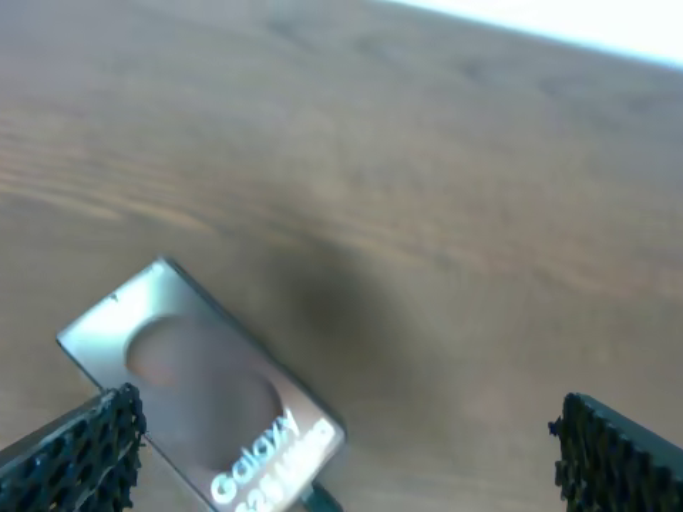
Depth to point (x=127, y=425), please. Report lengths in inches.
Approximately 3.5 in
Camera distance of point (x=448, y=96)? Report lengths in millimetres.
Approximately 451 mm
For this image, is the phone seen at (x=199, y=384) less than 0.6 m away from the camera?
Yes
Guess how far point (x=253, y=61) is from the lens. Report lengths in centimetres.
Approximately 42.6 cm
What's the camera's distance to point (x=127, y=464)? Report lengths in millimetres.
Approximately 90 mm
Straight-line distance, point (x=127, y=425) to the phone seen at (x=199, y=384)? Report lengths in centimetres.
Approximately 18.6 cm
